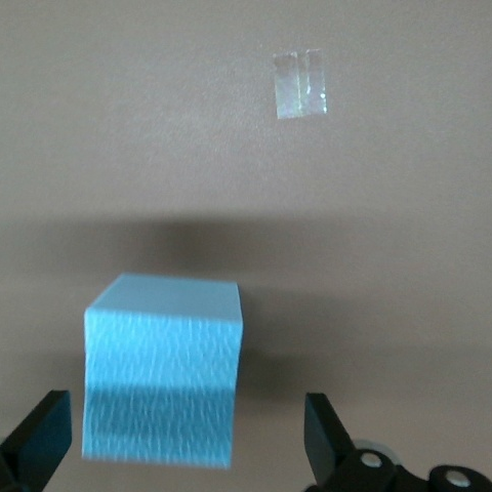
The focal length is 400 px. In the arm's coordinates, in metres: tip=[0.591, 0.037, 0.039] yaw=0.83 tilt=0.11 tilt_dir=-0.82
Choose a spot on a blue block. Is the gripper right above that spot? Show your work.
Blue block: at (162, 381)
Where the gripper would land: (189, 400)
Offset right in the image ≈ -0.008 m
Offset up in the image ≈ 0.018 m
Image right, in the arm's axes = (cos(yaw), sin(yaw)) = (cos(0.83), sin(0.83)) = (0.675, 0.738)
Image up, in the arm's axes = (-sin(yaw), cos(yaw)) = (-0.738, 0.675)
Move = offset right × image right + offset up × image up = -0.008 × (0.675, 0.738) + 0.018 × (-0.738, 0.675) = (-0.019, 0.006) m
Goal = tip + move = (0.591, 0.037) + (-0.019, 0.006) = (0.572, 0.043) m
Distance to move = √((-0.019)² + 0.006²) = 0.01992 m
Lined up (within 0.02 m)? 0.01992 < 0.02, so yes
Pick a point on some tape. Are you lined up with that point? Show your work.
Tape: at (299, 85)
Where the gripper would land: (189, 400)
Offset right in the image ≈ 0.053 m
Offset up in the image ≈ 0.133 m
Image right, in the arm's axes = (cos(yaw), sin(yaw)) = (cos(0.83), sin(0.83)) = (0.675, 0.738)
Image up, in the arm's axes = (-sin(yaw), cos(yaw)) = (-0.738, 0.675)
Move = offset right × image right + offset up × image up = 0.053 × (0.675, 0.738) + 0.133 × (-0.738, 0.675) = (-0.062, 0.129) m
Goal = tip + move = (0.591, 0.037) + (-0.062, 0.129) = (0.529, 0.166) m
Distance to move = √((-0.062)² + 0.129²) = 0.143 m
Lined up (within 0.02 m)? 0.143 ≥ 0.02, so no
